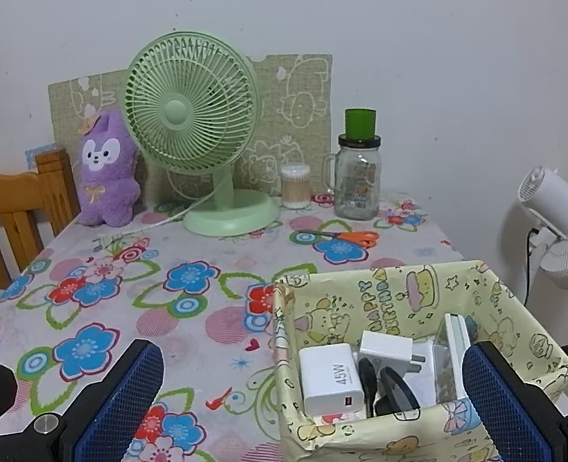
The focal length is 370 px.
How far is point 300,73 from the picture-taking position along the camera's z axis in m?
0.664

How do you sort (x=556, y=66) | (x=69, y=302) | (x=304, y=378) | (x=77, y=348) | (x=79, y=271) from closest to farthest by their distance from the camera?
1. (x=304, y=378)
2. (x=77, y=348)
3. (x=69, y=302)
4. (x=79, y=271)
5. (x=556, y=66)

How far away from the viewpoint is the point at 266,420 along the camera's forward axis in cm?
28.5

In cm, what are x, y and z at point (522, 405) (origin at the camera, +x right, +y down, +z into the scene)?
(5.5, 4.1, 6.7)

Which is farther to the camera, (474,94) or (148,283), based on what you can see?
(474,94)

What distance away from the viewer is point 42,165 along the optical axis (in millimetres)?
665

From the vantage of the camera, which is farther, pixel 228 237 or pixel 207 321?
pixel 228 237

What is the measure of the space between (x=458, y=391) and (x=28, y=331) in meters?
0.479

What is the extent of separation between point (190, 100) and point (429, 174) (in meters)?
0.525

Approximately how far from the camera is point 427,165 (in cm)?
74.4

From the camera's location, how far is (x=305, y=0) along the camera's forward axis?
1.974 feet

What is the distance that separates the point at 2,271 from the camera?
798mm

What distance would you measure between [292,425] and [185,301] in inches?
11.71

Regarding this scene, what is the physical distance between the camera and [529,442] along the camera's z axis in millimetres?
58

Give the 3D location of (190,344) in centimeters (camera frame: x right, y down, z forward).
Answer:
(-10.1, 11.9, 37.5)

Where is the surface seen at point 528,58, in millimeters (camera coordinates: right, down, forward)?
(535, -391, 636)

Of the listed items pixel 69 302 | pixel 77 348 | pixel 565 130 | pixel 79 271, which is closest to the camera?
pixel 77 348

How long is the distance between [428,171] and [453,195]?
0.089 metres

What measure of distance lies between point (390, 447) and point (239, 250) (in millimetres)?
414

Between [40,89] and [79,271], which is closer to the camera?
[79,271]

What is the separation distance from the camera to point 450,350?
0.901ft

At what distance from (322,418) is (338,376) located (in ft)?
0.120

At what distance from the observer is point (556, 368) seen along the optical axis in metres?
0.195
